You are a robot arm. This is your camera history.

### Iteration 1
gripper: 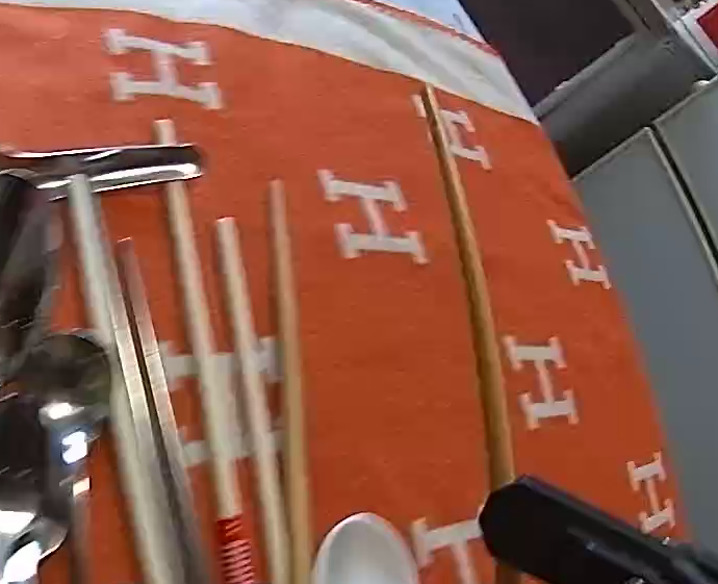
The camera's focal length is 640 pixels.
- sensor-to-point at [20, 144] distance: 191 mm
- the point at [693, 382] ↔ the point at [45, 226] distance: 707 mm
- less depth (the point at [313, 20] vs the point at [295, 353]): the point at [295, 353]
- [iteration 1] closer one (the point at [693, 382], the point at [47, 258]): the point at [47, 258]
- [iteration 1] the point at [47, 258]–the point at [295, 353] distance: 87 mm

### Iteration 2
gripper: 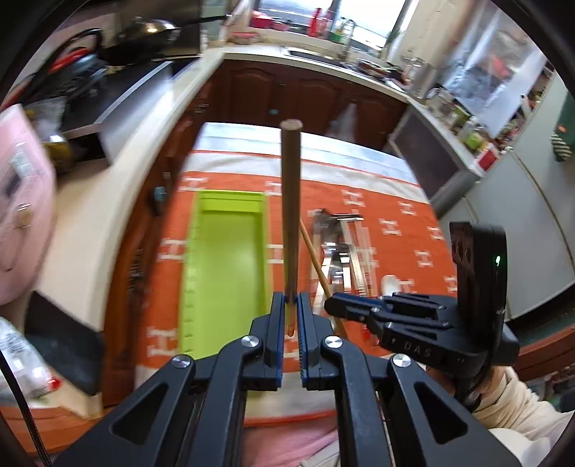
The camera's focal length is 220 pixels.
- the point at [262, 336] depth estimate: 83 mm
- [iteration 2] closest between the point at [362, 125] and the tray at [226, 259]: the tray at [226, 259]
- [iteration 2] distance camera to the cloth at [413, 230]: 481 mm
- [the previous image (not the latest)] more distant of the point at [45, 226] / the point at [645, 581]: the point at [45, 226]
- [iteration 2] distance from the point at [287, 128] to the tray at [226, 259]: 299 mm
